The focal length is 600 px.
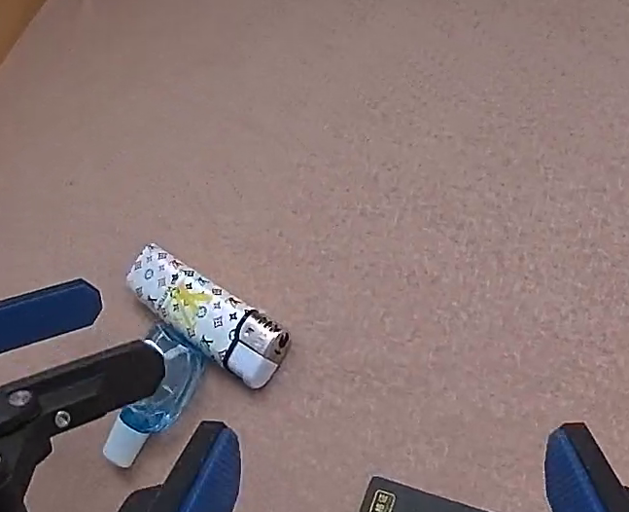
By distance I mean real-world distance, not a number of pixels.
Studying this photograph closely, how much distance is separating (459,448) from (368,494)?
0.104 feet

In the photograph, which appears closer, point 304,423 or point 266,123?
point 304,423

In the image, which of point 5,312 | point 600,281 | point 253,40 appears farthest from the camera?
point 253,40

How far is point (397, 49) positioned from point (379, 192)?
2.72 inches

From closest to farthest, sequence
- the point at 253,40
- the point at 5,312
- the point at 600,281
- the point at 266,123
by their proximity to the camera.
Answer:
1. the point at 600,281
2. the point at 5,312
3. the point at 266,123
4. the point at 253,40

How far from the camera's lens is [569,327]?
0.17 metres

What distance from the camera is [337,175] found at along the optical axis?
0.746 ft

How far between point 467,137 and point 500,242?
4.4 cm

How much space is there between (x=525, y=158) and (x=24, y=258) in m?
0.26

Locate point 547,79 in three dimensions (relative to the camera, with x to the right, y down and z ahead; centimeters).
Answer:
(8.4, -6.5, 20.1)

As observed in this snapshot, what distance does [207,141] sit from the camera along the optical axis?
0.887ft

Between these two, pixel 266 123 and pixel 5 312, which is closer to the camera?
pixel 5 312

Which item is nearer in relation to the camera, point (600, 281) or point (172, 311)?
point (600, 281)

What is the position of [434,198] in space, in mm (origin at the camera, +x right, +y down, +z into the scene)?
(41, -20, 204)

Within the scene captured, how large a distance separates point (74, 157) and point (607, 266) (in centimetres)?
28.1

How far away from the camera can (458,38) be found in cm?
22.8

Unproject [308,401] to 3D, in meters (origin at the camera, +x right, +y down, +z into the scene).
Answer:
(-0.002, 0.048, 0.196)

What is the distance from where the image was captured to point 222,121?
27.2cm

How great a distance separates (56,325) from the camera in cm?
20.3

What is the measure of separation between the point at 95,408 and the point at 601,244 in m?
0.16

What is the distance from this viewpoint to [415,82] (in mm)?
228

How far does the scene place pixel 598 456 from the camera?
9.0cm

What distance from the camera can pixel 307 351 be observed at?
0.20m
